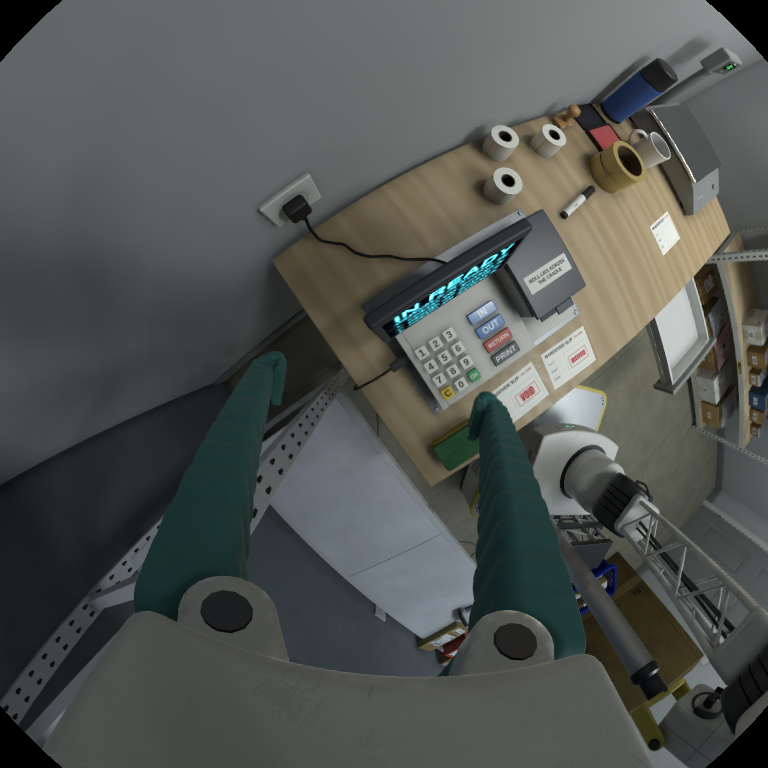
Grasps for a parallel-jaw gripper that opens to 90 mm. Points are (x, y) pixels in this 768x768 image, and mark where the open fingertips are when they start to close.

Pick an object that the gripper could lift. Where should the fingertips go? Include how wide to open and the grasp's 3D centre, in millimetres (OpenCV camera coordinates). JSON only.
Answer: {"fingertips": [[533, 129], [561, 154]], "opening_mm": 78, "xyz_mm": [346, -512, 425]}

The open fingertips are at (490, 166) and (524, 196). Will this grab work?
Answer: Yes

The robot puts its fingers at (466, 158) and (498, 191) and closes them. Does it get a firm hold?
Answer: No

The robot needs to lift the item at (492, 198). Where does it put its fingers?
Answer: [[486, 174], [517, 201]]

